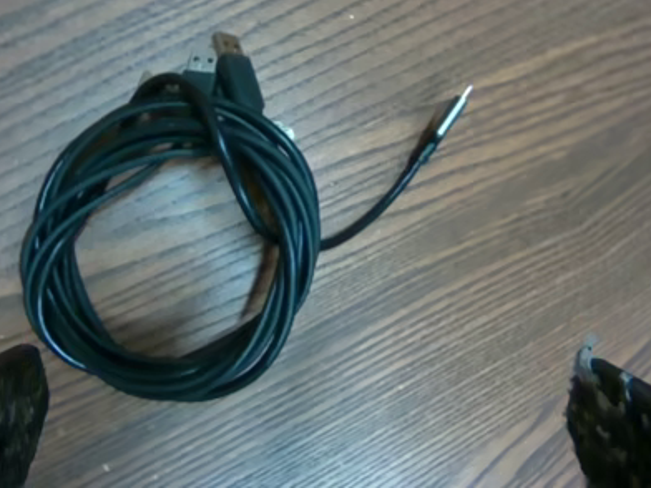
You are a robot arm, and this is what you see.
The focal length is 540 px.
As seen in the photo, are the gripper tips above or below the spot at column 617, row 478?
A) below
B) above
B

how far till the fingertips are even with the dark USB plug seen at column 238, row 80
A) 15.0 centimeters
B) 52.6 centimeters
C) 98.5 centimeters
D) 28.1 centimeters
A

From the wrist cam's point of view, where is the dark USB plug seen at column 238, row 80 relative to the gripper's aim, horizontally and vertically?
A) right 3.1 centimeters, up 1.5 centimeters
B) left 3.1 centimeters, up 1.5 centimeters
B

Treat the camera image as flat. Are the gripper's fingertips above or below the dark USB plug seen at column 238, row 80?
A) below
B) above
A

